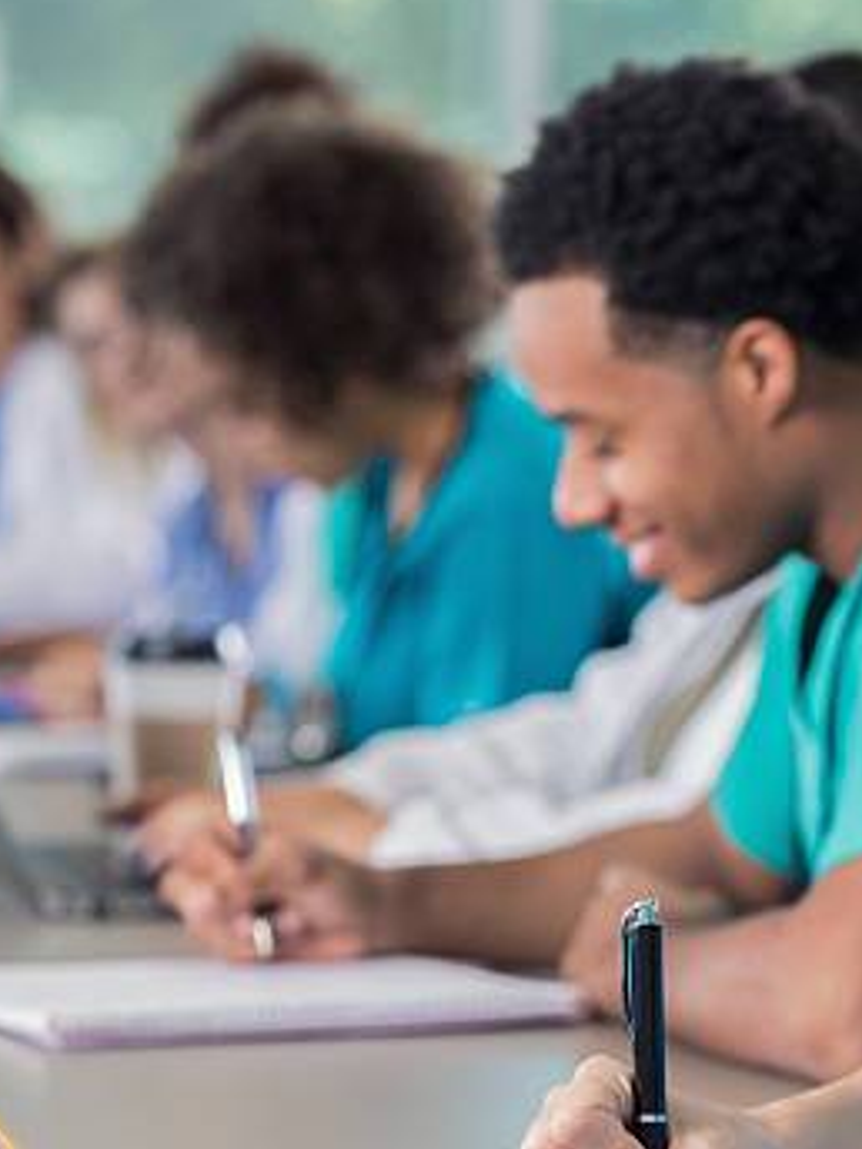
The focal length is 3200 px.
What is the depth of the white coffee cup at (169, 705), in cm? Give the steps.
Opposite edges: (154, 637), (154, 804)
Actual size ≈ 14.1 cm
Size in the image = 804 - 637 = 167 px
Distance = focal length × actual size / size in the image = 3200 × 14.1 / 167 = 270.2 cm
